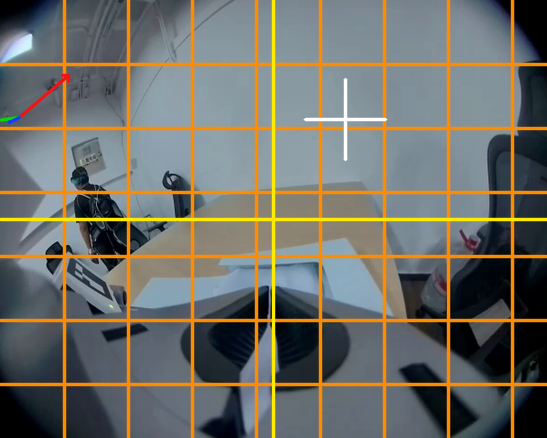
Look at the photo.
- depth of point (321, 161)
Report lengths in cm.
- 70.4cm or so.
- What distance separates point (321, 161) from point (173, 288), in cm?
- Somewhere around 82.9cm.
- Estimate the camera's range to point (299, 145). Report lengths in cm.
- Point (299, 145) sits about 70.7cm away.
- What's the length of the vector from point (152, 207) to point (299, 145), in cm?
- About 251.4cm apart.
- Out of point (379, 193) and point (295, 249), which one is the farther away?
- Point (379, 193) lies farther out.
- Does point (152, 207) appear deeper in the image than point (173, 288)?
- Yes.
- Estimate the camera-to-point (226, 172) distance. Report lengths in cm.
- Somewhere near 99.7cm.
